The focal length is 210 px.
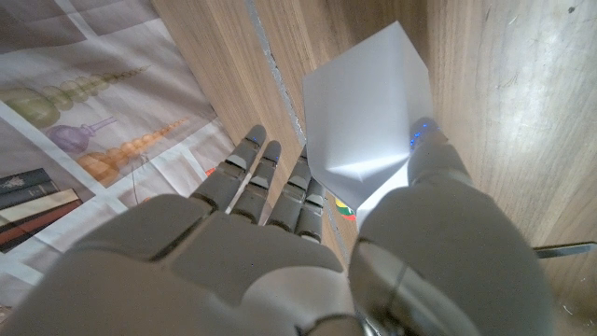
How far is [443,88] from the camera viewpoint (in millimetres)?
228

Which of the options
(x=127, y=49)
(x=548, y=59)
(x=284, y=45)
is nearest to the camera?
(x=548, y=59)

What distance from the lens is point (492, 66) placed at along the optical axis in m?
0.197

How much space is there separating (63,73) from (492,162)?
0.620m

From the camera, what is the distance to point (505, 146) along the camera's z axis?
230 mm

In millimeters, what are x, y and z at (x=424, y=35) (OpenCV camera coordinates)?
(124, -130, 211)

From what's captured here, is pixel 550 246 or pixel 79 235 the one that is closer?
pixel 550 246

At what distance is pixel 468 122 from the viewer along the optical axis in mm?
236

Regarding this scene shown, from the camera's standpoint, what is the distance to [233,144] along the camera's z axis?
577 millimetres

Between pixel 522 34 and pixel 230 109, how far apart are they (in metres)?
0.470

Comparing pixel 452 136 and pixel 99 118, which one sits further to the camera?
pixel 99 118

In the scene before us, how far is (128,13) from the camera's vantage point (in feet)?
1.282

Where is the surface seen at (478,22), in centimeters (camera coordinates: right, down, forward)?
(15.6, -12.5, 18.5)

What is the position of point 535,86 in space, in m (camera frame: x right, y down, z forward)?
(0.211, -0.074, 0.189)

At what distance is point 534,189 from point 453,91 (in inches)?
5.63

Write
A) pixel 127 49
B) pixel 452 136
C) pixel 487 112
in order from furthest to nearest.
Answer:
pixel 127 49 → pixel 452 136 → pixel 487 112

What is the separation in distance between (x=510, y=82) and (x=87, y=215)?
62.1 centimetres

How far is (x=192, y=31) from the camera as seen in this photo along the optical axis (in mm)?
395

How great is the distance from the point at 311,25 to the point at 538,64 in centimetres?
22.9

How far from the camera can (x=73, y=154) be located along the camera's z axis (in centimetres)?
35.2

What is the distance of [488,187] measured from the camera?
0.267m

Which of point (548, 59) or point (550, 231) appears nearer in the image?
point (548, 59)

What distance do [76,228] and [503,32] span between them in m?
0.624
